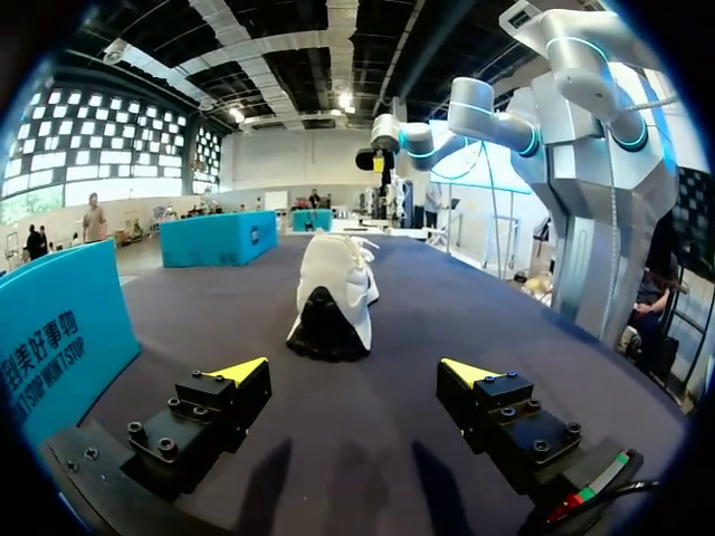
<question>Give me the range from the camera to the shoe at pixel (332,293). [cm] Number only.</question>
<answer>21.5</answer>
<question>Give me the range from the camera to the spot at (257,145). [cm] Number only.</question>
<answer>623.2</answer>
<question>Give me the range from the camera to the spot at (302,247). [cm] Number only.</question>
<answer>84.7</answer>
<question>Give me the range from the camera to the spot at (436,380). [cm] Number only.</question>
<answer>19.7</answer>
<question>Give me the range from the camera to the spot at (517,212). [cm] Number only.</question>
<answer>286.6</answer>
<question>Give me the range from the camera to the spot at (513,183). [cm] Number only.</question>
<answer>174.1</answer>
